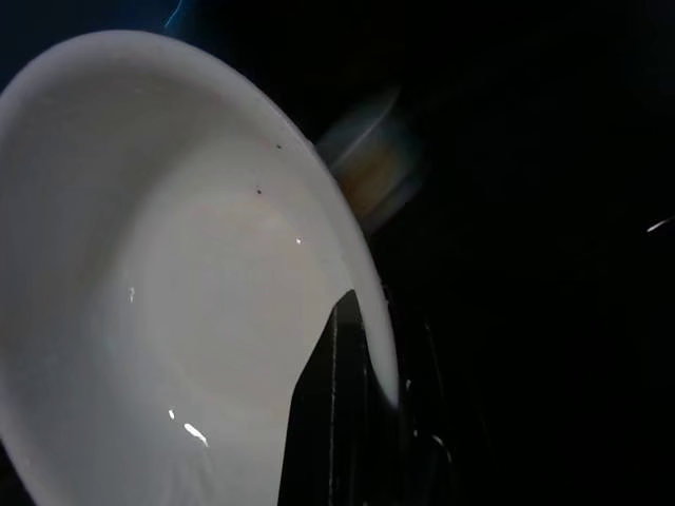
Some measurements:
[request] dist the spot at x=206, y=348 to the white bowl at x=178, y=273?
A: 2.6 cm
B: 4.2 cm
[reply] A
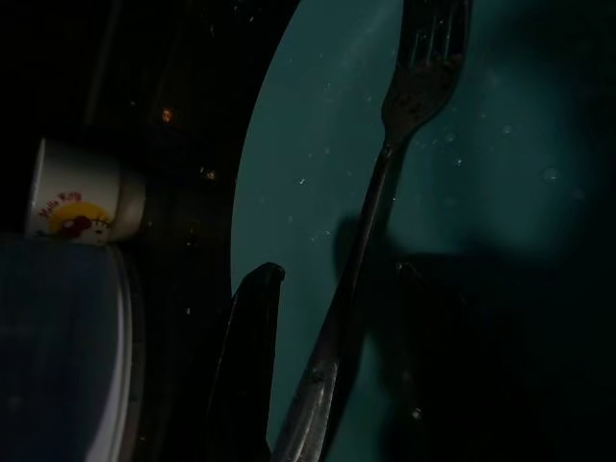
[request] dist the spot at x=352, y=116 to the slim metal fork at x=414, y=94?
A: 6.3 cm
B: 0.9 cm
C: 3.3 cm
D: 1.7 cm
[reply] C
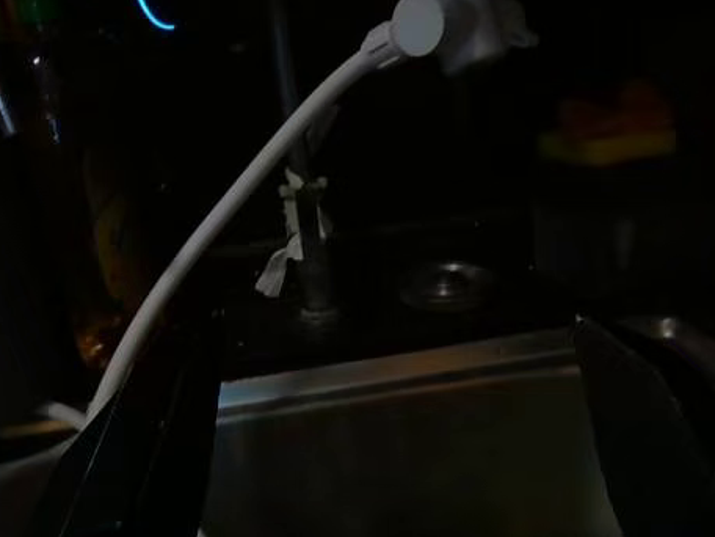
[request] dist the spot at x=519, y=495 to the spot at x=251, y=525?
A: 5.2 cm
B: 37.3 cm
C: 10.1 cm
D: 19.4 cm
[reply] D
